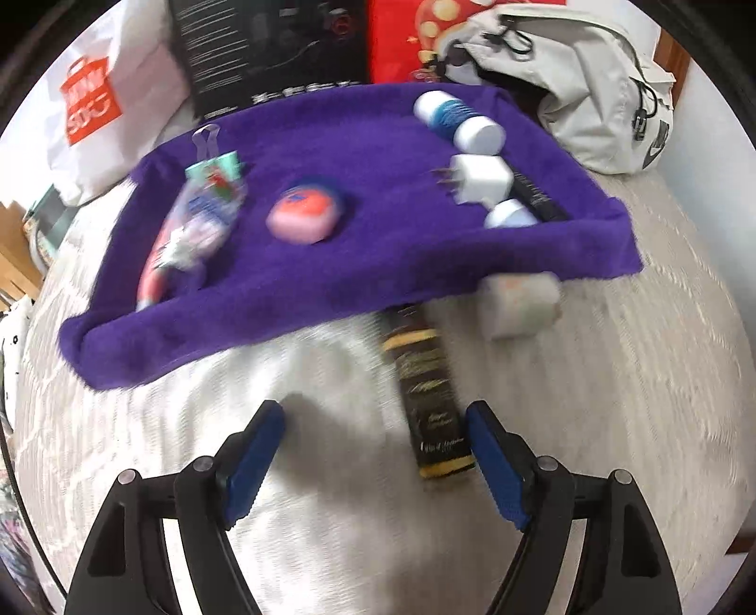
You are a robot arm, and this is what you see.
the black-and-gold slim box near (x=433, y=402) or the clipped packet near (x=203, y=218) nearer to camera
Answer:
black-and-gold slim box
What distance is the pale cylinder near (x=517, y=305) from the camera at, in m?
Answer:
0.110
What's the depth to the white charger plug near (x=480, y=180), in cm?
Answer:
14.4
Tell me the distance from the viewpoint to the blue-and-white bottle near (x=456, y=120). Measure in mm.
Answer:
168
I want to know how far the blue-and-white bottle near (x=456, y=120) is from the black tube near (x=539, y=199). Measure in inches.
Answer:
3.3
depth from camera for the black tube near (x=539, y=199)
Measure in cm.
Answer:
15.4
